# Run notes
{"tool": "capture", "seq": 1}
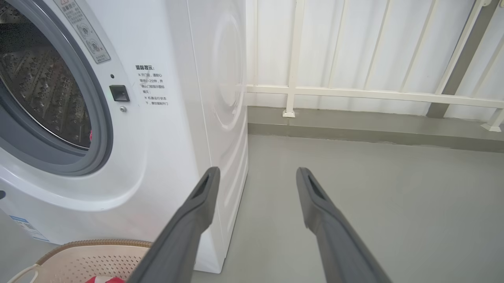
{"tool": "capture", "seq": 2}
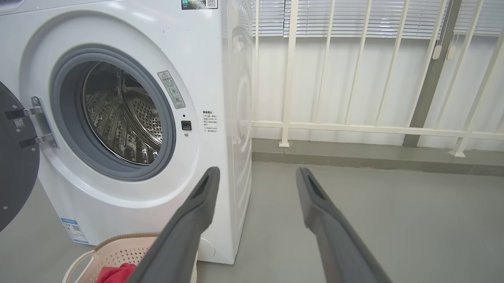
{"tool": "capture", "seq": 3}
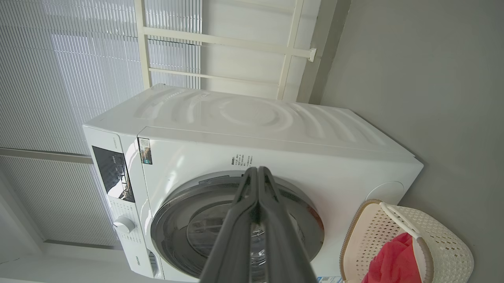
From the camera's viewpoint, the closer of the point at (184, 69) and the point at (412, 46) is the point at (412, 46).
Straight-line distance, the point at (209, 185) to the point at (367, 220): 0.437 m.
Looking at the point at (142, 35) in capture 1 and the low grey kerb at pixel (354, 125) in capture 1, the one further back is the low grey kerb at pixel (354, 125) in capture 1.
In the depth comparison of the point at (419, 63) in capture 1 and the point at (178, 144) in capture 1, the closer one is the point at (178, 144) in capture 1.
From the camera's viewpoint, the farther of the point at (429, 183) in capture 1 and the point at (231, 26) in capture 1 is the point at (429, 183) in capture 1.
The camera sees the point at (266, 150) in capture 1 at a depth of 1.023 m.
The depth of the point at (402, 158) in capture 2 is 1.220 m.
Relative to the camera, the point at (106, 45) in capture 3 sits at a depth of 1.296 m.
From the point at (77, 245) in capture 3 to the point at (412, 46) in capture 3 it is 3.337 m.
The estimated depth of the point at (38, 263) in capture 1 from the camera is 0.385 m.
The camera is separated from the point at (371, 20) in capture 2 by 1.127 m.
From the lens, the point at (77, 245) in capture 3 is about 2.210 m away.
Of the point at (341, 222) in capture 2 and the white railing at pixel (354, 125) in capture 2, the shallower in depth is the point at (341, 222) in capture 2.
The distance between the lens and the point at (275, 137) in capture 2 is 1.517 m.
